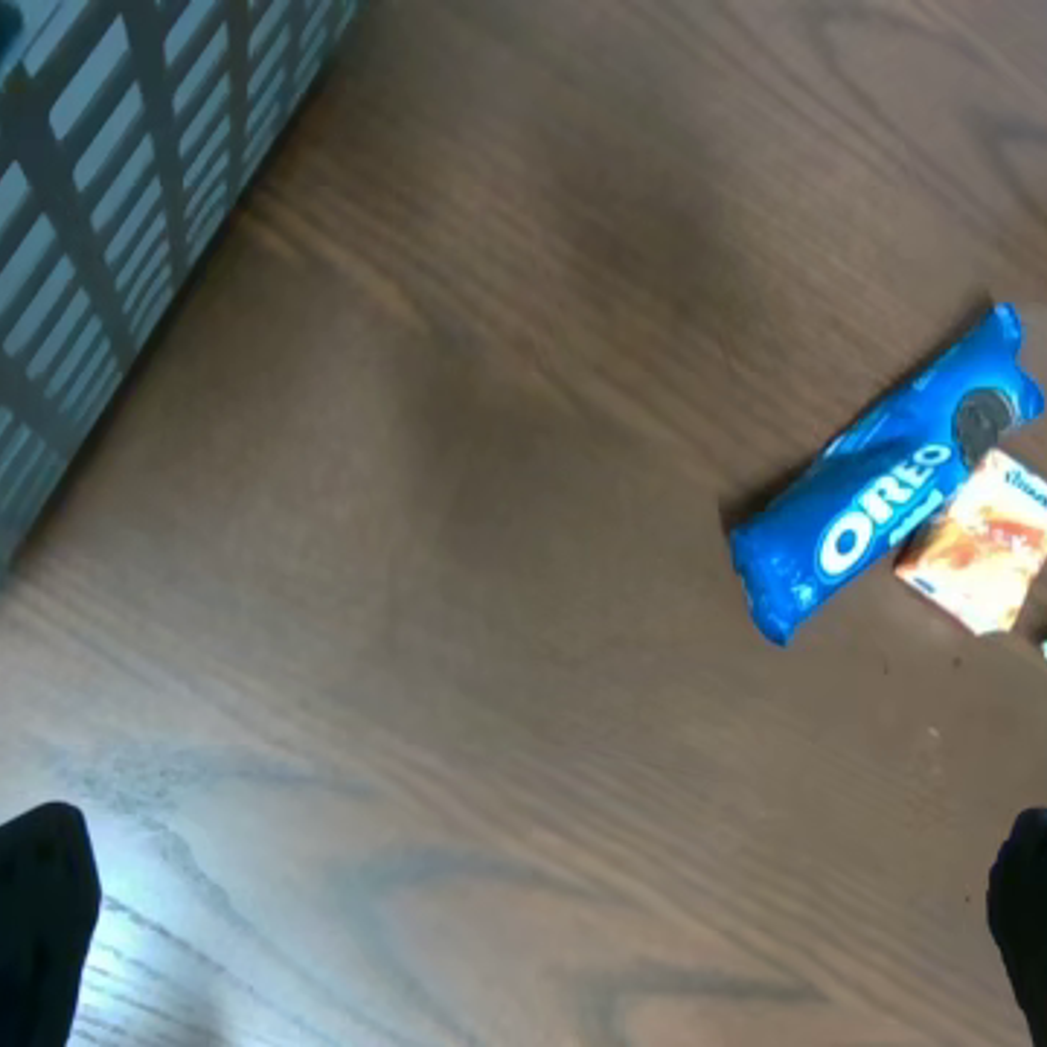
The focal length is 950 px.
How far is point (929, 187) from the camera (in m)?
0.478
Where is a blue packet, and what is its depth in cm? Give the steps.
Location: (891, 466)
Edge pixels: (851, 428), (927, 516)
Size in the image = sqrt((927 - 851)**2 + (516 - 428)**2) = 116 px
Real size ~ 5.4 cm
Distance = focal length * real size / size in the image = 950 * 5.4 / 116 = 44.2 cm
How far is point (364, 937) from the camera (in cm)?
37.3
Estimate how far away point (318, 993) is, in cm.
36.6
